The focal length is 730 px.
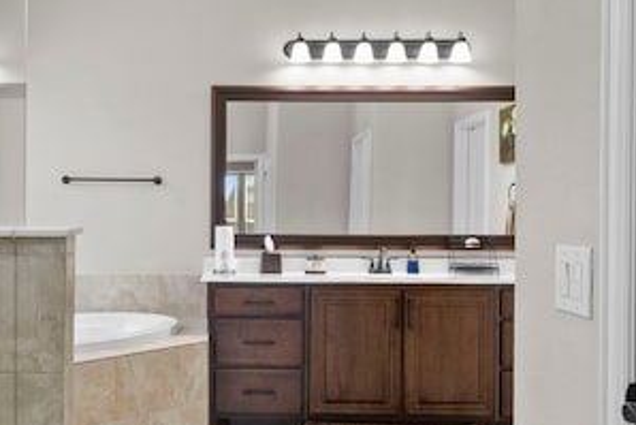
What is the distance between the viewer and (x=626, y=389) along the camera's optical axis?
1.16 meters

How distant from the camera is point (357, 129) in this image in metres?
4.49

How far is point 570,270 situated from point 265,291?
8.85 ft

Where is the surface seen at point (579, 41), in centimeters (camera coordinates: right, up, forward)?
(42, 28, 128)

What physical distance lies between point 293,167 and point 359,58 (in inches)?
29.6

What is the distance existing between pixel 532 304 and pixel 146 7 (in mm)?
3422

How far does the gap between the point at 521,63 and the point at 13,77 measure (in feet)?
5.67

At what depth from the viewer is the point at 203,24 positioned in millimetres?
4309

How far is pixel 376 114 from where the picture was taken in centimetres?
452

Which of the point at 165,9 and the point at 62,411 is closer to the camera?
the point at 62,411

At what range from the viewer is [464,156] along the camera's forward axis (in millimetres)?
4565

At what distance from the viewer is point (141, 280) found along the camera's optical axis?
427cm

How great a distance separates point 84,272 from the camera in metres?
4.22

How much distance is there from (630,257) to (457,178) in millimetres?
3445

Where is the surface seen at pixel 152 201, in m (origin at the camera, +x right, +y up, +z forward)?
(-0.99, 0.06, 4.28)

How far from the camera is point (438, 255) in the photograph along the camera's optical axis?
4539 millimetres

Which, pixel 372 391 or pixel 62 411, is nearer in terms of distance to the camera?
pixel 62 411

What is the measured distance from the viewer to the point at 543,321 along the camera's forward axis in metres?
1.43

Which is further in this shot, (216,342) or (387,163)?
(387,163)

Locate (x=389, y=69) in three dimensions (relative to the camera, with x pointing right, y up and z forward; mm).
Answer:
(413, 865, 4521)

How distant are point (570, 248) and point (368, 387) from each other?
2.82m

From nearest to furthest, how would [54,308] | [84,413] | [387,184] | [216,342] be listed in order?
[54,308], [84,413], [216,342], [387,184]

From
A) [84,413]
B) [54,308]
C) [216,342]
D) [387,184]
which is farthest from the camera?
[387,184]
